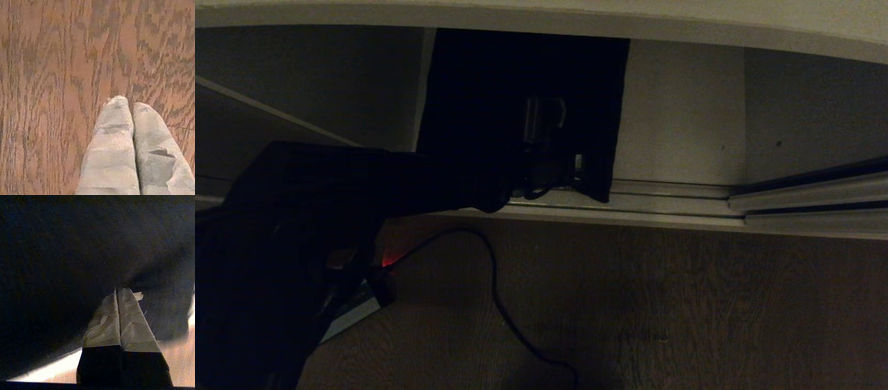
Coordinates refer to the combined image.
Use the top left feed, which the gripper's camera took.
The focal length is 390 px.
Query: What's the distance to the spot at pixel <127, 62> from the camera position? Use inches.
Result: It's about 21.4 inches away.
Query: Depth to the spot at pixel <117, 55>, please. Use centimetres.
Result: 54.3 centimetres, roughly.
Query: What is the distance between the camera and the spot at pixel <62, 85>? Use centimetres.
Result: Looks like 54.2 centimetres.
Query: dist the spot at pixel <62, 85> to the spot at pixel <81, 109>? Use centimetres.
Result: The distance is about 4.5 centimetres.
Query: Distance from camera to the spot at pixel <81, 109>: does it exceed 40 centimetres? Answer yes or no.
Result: Yes
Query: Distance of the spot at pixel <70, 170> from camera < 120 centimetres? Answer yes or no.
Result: Yes
